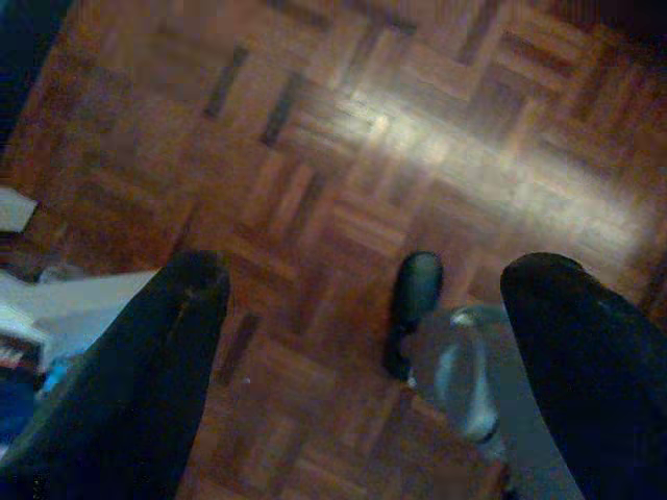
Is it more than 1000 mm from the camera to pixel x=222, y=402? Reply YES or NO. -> NO
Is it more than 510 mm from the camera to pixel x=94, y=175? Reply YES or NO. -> YES
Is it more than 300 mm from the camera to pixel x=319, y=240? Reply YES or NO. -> YES
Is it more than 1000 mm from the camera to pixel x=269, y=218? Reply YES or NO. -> NO
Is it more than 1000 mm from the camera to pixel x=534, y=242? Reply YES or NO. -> NO
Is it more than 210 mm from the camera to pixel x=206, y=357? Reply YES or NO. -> NO
